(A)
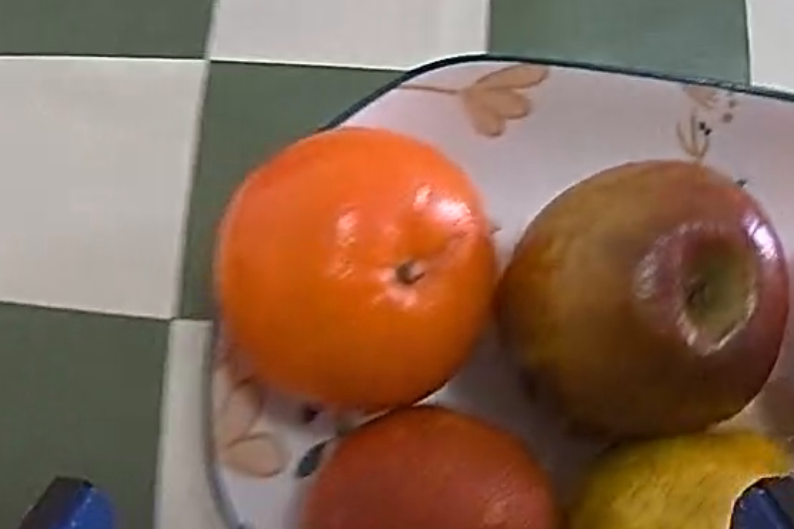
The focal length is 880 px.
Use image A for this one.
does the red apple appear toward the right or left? right
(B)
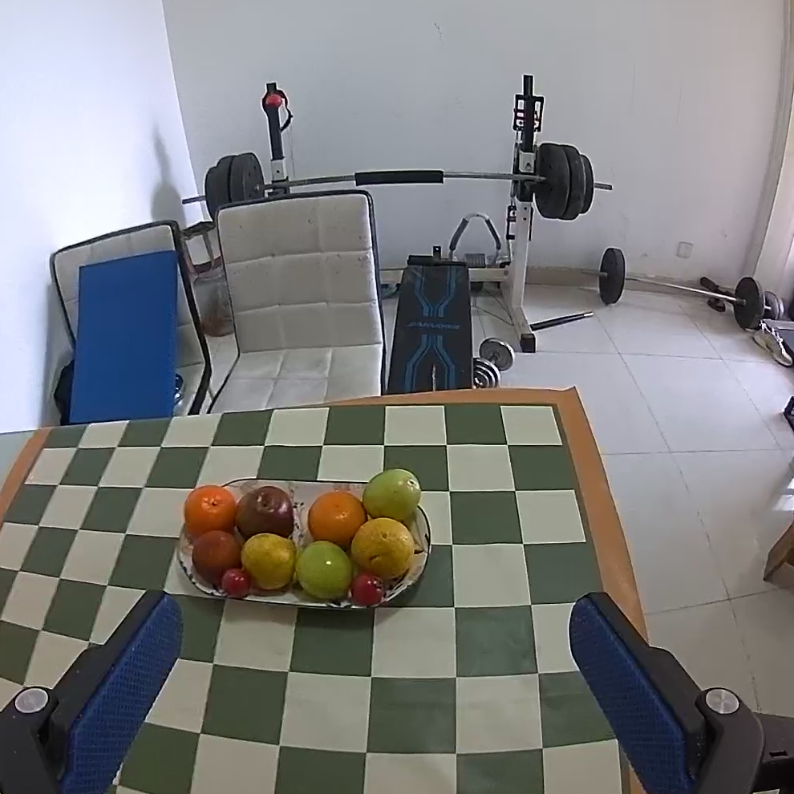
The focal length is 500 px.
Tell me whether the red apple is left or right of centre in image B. left
